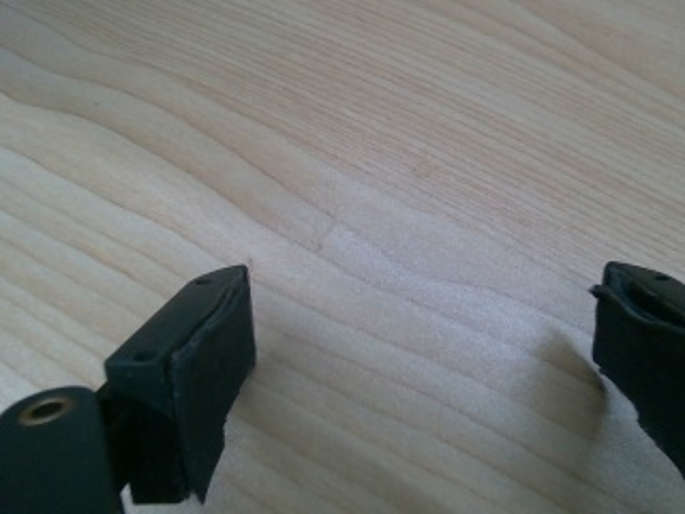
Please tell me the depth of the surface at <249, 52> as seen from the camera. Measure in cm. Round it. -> roughly 16 centimeters
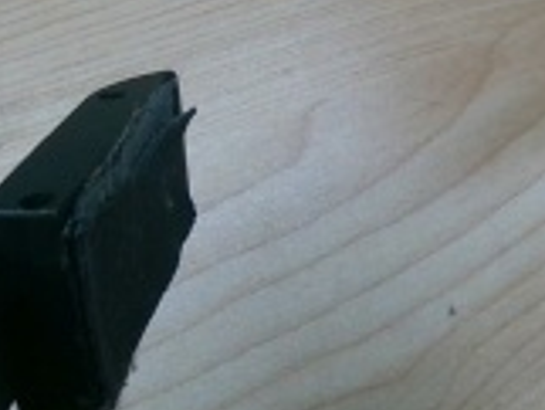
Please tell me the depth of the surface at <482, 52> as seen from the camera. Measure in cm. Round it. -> roughly 18 centimeters
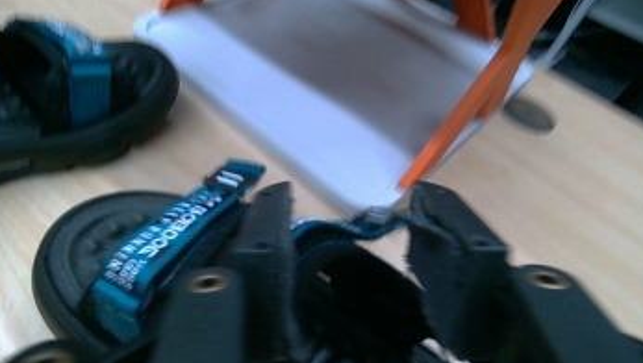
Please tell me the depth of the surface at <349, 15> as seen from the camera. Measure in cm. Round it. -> roughly 37 centimeters
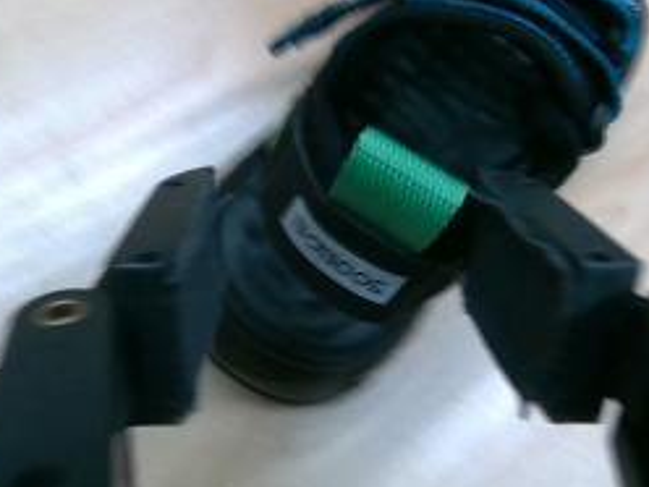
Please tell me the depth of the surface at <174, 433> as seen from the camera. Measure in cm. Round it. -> roughly 16 centimeters
